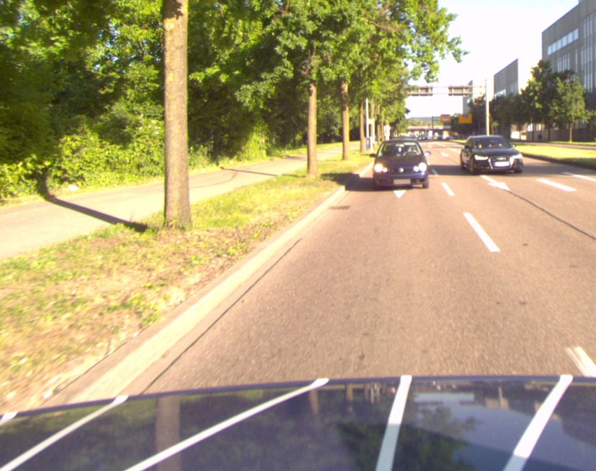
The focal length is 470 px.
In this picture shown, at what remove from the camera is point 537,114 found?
65182mm

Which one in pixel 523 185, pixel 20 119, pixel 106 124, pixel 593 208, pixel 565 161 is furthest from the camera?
pixel 565 161

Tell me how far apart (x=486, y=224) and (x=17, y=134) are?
31.0 feet

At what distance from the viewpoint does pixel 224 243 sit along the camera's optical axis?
7492 mm

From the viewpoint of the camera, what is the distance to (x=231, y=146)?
23137 mm

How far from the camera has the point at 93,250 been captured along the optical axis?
7.68 metres

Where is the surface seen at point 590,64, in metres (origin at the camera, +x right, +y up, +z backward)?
(46.14, 26.06, -63.92)

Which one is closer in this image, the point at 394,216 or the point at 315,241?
the point at 315,241

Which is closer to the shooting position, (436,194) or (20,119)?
(20,119)

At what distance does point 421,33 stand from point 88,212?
1824cm

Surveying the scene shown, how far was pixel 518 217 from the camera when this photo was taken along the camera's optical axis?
8.76 meters

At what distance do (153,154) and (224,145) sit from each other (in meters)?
6.29

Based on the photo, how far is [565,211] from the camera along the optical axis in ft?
29.8

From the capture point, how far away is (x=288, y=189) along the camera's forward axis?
15.0 m

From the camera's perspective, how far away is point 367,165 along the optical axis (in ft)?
75.9

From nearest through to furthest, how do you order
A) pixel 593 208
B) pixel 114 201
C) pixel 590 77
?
1. pixel 593 208
2. pixel 114 201
3. pixel 590 77

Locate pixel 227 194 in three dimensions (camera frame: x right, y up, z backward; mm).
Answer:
(-1825, 1222, -14269)

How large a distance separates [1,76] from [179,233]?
20.4 ft

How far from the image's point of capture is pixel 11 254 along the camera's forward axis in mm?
7661

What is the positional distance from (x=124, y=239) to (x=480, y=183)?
11096 mm

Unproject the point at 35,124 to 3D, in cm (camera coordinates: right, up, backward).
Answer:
(-503, 229, -1060)

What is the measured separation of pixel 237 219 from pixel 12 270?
398cm

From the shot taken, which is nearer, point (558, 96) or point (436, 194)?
point (436, 194)
